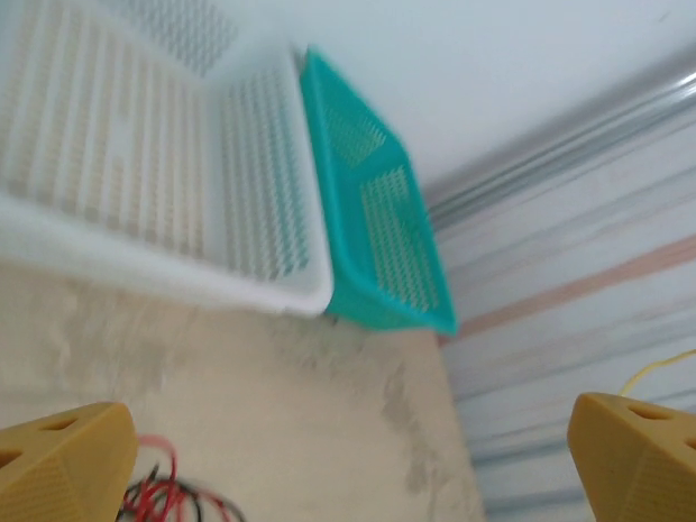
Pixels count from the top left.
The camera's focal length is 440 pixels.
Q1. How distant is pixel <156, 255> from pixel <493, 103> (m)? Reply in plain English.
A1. As the crow flies, pixel <493, 103> to pixel <156, 255> is 0.701 metres.

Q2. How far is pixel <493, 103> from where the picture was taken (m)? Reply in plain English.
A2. Seen from the camera, pixel <493, 103> lies at a depth of 0.765 metres.

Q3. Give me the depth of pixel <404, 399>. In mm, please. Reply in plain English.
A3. The z-distance from the camera to pixel <404, 399> is 601 millimetres.

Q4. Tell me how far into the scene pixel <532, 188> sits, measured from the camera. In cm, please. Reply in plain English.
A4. Pixel <532, 188> sits 83.7 centimetres from the camera.

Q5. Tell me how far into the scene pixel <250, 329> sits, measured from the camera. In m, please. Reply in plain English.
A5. Relative to the camera, pixel <250, 329> sits at a depth of 0.412 metres.

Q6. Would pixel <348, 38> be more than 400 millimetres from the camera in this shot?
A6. yes

